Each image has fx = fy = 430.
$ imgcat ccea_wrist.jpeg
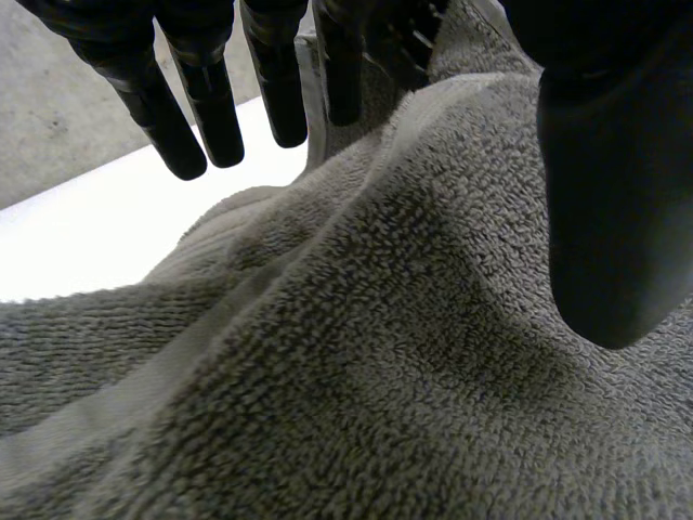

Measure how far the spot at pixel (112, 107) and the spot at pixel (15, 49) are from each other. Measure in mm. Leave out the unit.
129
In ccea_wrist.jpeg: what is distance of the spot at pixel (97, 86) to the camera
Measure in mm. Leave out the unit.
637
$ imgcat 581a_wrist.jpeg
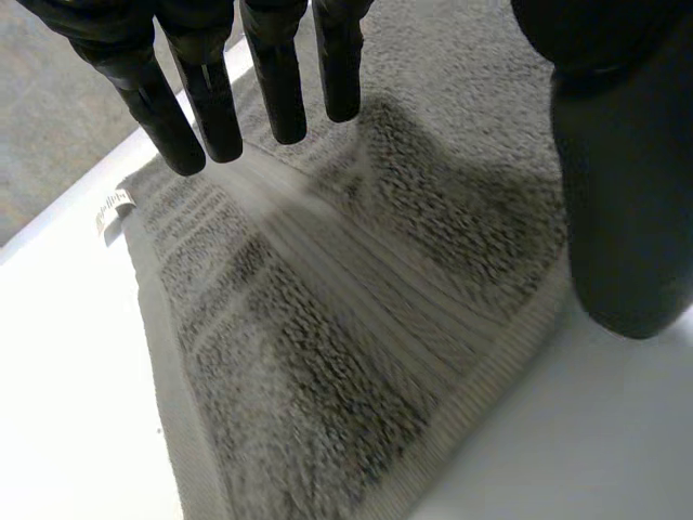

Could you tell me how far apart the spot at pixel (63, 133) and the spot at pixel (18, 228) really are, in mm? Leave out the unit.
156
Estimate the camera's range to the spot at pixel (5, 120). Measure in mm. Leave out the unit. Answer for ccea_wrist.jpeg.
564
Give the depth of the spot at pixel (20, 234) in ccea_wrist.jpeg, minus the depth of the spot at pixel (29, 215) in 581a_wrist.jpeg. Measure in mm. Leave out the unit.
-134
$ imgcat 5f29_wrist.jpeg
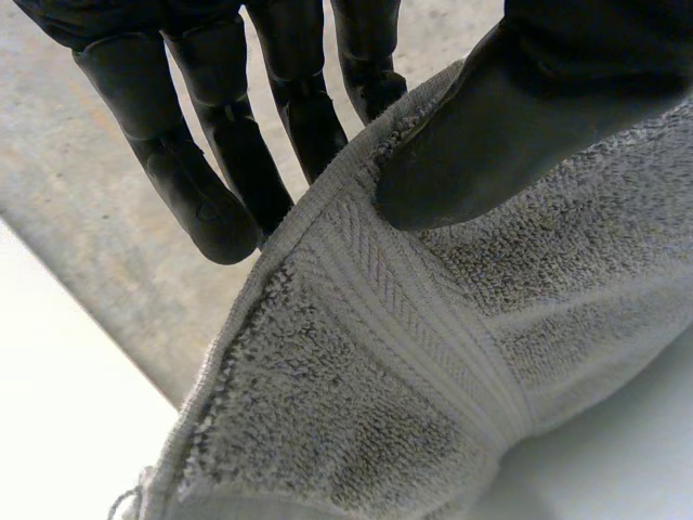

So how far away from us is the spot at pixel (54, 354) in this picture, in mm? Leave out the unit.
687
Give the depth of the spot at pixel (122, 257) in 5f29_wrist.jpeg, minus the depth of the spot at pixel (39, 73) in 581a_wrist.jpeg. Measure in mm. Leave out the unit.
123
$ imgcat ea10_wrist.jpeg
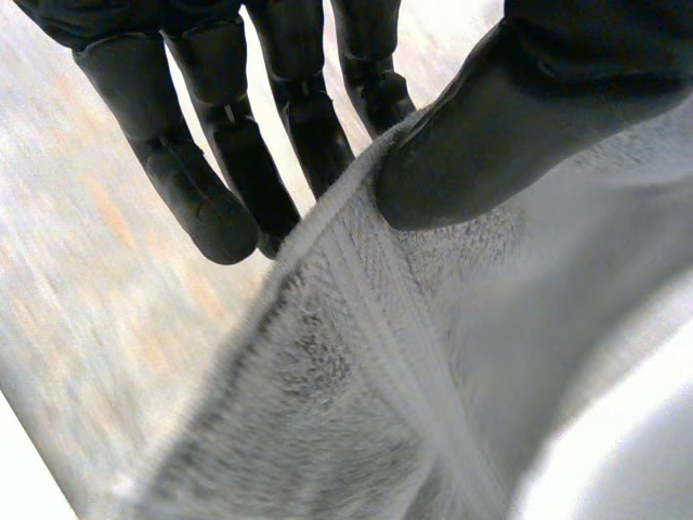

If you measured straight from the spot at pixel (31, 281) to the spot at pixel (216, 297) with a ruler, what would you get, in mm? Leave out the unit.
237
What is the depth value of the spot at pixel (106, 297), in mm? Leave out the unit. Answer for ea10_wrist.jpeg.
551
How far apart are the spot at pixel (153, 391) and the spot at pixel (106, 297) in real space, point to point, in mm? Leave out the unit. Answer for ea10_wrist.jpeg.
137
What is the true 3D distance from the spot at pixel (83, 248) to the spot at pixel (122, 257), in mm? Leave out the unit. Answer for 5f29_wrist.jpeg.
62
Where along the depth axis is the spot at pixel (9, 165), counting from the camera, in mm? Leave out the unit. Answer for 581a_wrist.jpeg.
595
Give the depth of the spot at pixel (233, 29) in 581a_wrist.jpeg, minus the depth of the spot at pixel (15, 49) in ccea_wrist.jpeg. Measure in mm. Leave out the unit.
96
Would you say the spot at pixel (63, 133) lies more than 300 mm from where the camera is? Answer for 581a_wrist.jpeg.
yes
